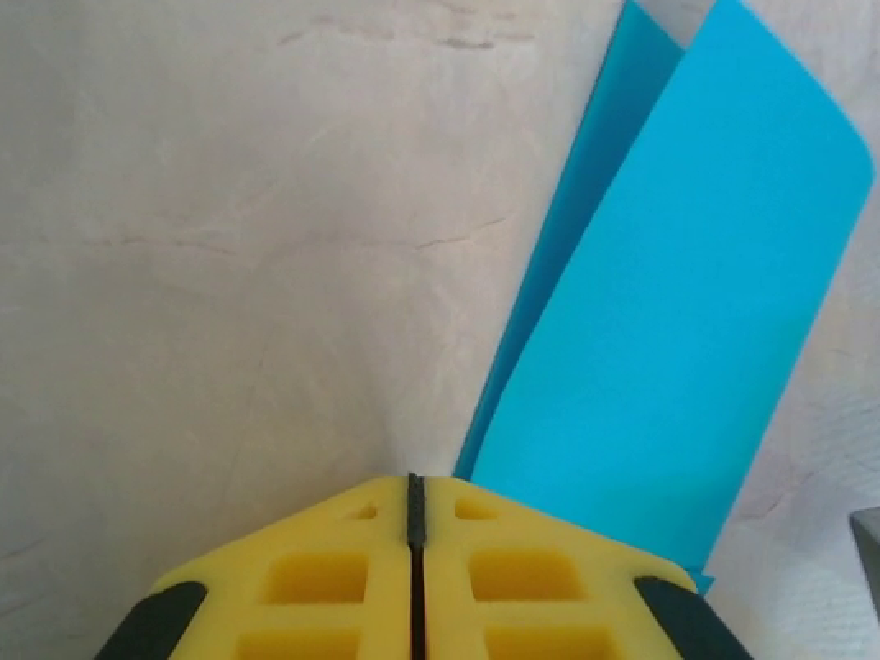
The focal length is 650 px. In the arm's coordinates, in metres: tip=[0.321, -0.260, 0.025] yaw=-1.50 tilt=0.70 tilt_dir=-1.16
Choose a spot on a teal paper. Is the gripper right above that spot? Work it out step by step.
Teal paper: pixel (637, 404)
Where the gripper would land: (392, 494)
Error right in the image ≈ 0.055 m
Error up in the image ≈ 0.000 m
Image right, in the arm's axes = (cos(yaw), sin(yaw)) = (cos(-1.50), sin(-1.50)) = (0.071, -0.997)
Image up, in the arm's axes = (-sin(yaw), cos(yaw)) = (0.997, 0.071)
Move = error right × image right + error up × image up = 0.055 × (0.071, -0.997) + 0.000 × (0.997, 0.071) = (0.004, -0.055) m
Goal = tip + move = (0.321, -0.260) + (0.004, -0.055) = (0.325, -0.315) m
Length of the move = √(0.004² + (-0.055)²) = 0.055 m
Lined up (within 0.02 m)? 0.055 ≥ 0.02, so no
